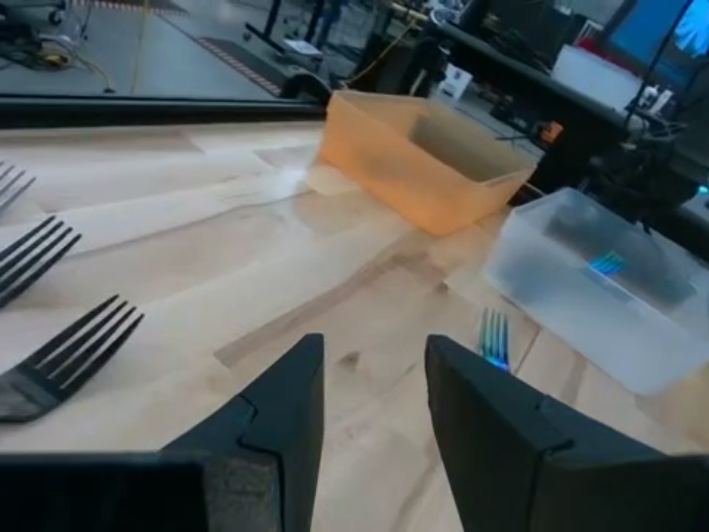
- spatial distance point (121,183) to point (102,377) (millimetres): 169
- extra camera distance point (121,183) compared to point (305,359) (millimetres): 234
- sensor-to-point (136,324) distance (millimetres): 217
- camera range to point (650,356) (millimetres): 378
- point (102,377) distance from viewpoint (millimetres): 202
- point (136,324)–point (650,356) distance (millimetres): 370
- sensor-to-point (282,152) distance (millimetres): 486
